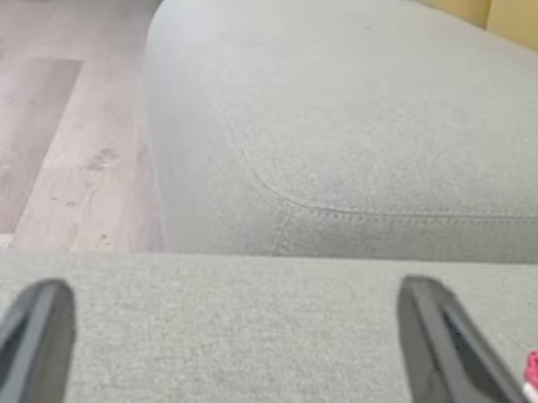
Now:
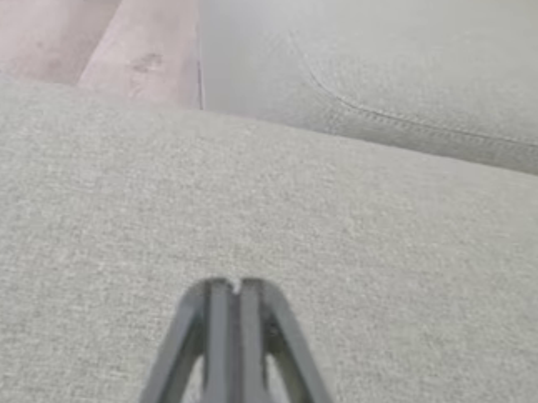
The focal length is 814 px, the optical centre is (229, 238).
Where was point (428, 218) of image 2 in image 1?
[390, 372]
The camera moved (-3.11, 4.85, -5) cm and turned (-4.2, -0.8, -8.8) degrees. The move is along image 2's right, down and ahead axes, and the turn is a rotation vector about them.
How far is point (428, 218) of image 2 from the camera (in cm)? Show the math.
Match in image 1: (390, 372)
Lens distortion: small
Corrected for the turn = (390, 372) rotated by (4.2, 0.8, 8.8) degrees = (382, 335)
Parallax in y = 335 - 218 = 117 px
Pixels from centre = 335 - 238 = 97 px
Depth = (focal length · move down - pixels from centre · move ahead) / parallax = (814 · 4.85 - 97 · (-5)) / 117 = (3947.9 - (-485)) / 117 = 4432.9 / 117 = 37.9 cm
